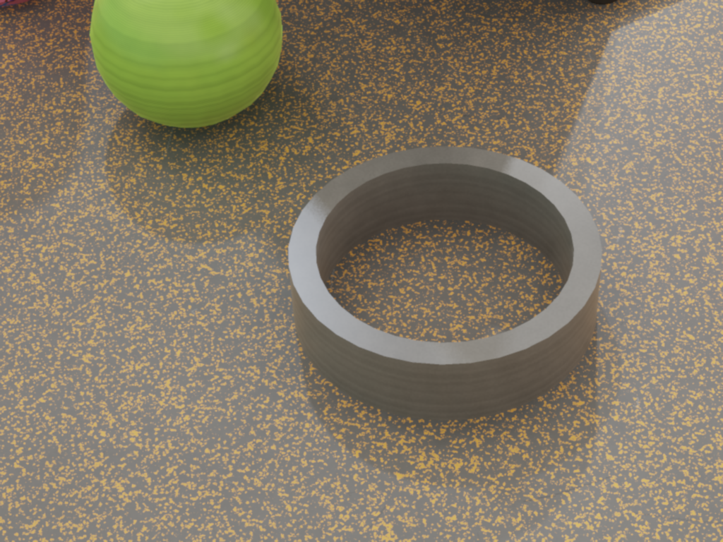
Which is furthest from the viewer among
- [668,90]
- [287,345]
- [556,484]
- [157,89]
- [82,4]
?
[82,4]

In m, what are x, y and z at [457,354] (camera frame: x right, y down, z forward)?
(0.027, 0.023, 0.447)

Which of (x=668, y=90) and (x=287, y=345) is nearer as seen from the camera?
(x=287, y=345)

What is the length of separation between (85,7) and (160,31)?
10.6cm

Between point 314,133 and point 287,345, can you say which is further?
point 314,133

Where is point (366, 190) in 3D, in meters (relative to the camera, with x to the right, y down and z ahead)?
(0.001, -0.025, 0.502)

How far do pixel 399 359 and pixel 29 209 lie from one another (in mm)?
154

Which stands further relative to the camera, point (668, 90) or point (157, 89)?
point (668, 90)

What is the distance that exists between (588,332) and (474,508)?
68 mm

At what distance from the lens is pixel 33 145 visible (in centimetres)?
55.6

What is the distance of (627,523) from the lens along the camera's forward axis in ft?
1.42

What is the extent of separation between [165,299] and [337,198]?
6.2cm

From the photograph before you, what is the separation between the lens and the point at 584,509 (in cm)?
43.7

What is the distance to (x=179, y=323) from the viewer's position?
1.617 feet

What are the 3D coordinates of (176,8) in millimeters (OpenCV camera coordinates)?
(-59, -84, 516)

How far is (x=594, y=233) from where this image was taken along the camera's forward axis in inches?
18.86

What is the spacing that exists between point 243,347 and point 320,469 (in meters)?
0.05

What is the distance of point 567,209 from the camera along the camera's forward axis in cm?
48.7

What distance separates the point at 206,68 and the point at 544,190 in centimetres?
11.7

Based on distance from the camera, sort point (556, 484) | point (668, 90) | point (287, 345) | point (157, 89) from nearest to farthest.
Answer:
point (556, 484)
point (287, 345)
point (157, 89)
point (668, 90)

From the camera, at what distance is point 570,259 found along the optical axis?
0.48 meters

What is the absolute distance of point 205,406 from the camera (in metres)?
0.47

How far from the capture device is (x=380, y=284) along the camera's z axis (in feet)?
1.65
